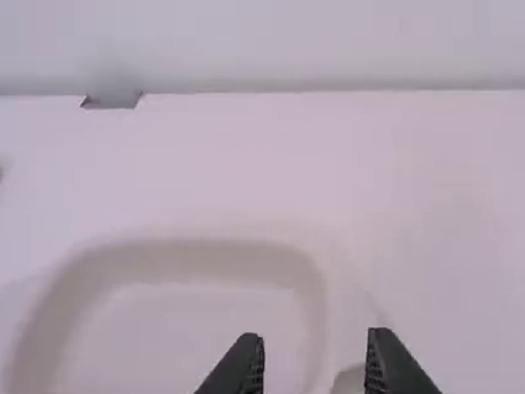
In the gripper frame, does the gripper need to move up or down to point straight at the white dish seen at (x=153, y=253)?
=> Move down.
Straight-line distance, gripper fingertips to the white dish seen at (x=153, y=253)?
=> About 27 cm straight-line.
